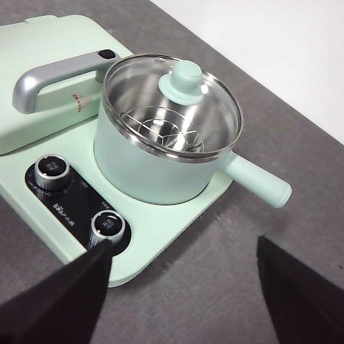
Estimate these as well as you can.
- Which direction, left or right, aligns the end effector with the mint-green small steamer at pixel (143,168)?
= left
